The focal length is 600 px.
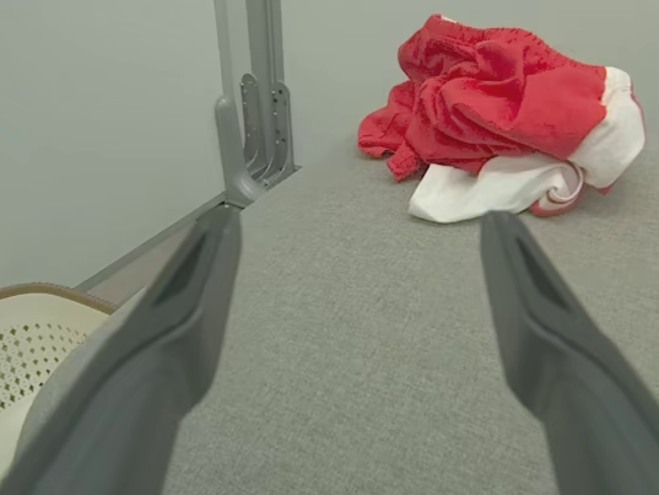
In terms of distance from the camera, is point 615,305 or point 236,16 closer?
point 615,305

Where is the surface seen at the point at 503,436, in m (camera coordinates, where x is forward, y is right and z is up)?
(0.266, 0.076, -0.082)

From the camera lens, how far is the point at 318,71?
3.260 feet

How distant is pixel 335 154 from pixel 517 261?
0.439 meters

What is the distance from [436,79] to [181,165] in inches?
21.75

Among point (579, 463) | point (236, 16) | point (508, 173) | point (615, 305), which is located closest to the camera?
point (579, 463)

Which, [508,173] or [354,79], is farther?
[354,79]

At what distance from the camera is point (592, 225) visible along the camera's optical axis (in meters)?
0.382

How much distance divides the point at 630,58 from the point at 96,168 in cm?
71.3

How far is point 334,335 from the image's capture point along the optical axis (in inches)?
12.58

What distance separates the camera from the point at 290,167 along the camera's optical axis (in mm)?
1124

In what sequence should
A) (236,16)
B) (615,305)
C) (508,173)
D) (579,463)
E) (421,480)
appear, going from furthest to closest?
(236,16), (508,173), (615,305), (421,480), (579,463)

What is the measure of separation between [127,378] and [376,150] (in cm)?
43.7

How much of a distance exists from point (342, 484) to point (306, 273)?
0.135 metres

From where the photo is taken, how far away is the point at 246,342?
32.2 cm

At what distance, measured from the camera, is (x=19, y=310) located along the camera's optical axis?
69.6 centimetres

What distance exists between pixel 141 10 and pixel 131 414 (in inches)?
31.27

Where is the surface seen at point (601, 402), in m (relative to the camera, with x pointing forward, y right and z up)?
(0.071, 0.032, -0.018)

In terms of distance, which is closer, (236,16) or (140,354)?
(140,354)

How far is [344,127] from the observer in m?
1.021

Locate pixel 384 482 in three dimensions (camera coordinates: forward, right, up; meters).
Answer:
(0.258, 0.023, -0.097)

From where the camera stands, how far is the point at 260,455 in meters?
0.273

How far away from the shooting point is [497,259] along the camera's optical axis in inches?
3.83
